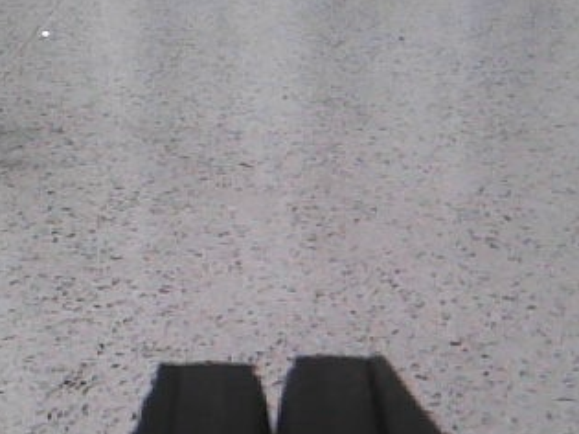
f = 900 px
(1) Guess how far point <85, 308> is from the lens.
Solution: approximately 272 mm
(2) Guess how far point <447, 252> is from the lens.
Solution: approximately 301 mm
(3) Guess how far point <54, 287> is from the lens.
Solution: approximately 281 mm
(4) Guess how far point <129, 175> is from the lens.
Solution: approximately 347 mm
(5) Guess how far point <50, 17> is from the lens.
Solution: approximately 516 mm
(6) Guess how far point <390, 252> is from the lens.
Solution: approximately 301 mm
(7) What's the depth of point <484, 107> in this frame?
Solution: approximately 406 mm
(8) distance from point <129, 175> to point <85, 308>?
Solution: approximately 87 mm
